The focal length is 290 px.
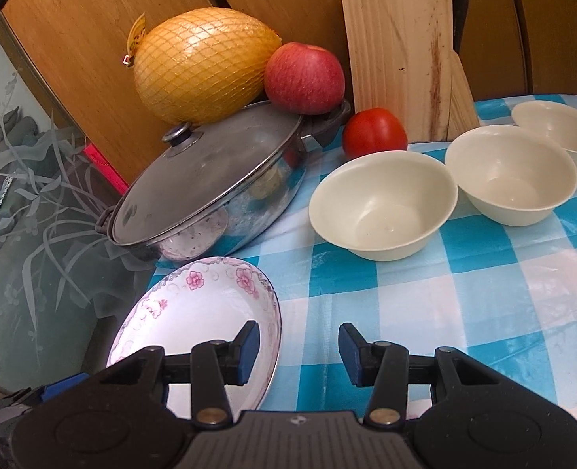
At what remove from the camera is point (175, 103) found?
268mm

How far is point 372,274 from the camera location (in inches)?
8.53

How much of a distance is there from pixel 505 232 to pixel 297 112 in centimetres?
21.8

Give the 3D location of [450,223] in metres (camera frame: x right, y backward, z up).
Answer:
(0.133, -0.217, 0.011)

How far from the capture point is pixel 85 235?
599 millimetres

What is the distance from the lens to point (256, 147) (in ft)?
0.836

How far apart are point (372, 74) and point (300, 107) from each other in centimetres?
9.3

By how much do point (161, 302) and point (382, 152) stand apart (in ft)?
0.816

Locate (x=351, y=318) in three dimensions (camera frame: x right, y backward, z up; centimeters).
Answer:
(4.4, -19.8, -5.9)

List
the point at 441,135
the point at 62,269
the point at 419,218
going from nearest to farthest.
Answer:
the point at 419,218 < the point at 441,135 < the point at 62,269

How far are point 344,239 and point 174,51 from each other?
239 millimetres

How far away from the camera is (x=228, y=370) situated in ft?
0.295

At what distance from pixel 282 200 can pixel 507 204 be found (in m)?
0.208

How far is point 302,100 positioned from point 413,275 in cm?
18.2

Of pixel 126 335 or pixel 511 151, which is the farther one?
pixel 126 335

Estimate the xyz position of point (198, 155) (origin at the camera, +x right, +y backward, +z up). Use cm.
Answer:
(-8.9, -27.6, 7.9)

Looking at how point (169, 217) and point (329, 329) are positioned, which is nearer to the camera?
point (329, 329)

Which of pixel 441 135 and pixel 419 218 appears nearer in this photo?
pixel 419 218

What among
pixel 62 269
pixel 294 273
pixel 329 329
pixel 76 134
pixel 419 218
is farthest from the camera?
pixel 76 134

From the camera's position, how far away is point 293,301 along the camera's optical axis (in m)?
0.230

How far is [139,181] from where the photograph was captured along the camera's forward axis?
1.104 ft

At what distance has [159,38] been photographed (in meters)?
0.227

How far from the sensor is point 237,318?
230 millimetres
